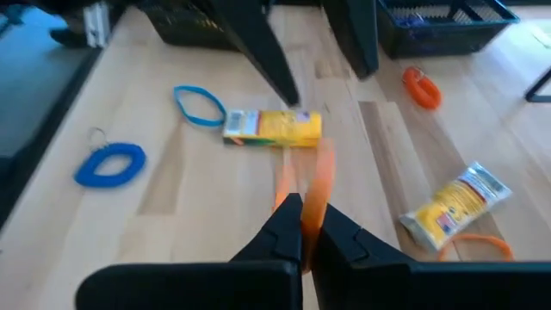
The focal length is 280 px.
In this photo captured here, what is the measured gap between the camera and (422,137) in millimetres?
289

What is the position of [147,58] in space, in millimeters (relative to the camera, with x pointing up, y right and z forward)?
(122, -170, 353)

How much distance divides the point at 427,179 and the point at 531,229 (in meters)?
0.09

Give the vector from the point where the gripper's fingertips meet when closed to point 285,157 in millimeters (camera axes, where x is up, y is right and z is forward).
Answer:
(17, -7, 161)

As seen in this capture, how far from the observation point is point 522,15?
0.45 m

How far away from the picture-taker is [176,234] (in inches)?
8.74

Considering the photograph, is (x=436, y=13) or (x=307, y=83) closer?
(x=307, y=83)

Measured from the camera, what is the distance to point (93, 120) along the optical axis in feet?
0.95

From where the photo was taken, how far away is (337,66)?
35.5 cm

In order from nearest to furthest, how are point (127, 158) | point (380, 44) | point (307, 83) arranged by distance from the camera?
point (127, 158)
point (307, 83)
point (380, 44)

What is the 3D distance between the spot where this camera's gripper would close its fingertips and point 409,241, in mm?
156

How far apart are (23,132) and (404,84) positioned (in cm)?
41.7

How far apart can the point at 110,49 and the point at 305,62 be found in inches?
10.05

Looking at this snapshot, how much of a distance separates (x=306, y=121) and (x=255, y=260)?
0.23 meters

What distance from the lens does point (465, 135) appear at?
29.2 cm

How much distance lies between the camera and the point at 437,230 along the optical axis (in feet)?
0.68

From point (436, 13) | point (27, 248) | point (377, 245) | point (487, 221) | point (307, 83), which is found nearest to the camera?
point (377, 245)

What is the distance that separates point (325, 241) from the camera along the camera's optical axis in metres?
0.07

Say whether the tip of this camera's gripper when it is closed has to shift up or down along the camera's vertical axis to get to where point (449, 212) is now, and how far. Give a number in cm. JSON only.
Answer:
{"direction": "down", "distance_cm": 2.6}

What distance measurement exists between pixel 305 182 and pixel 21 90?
1.102 ft

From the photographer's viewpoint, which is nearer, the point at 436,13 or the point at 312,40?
the point at 312,40

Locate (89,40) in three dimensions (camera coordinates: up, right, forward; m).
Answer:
(0.152, -0.254, 0.366)

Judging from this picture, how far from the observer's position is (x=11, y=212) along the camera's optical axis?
0.23 metres

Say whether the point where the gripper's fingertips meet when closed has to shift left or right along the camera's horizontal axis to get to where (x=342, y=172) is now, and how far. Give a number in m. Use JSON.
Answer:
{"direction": "right", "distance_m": 0.046}

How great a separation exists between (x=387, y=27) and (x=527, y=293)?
0.37m

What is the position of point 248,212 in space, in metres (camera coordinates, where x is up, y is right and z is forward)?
(-0.048, -0.028, 0.235)

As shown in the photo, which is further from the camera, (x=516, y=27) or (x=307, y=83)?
(x=516, y=27)
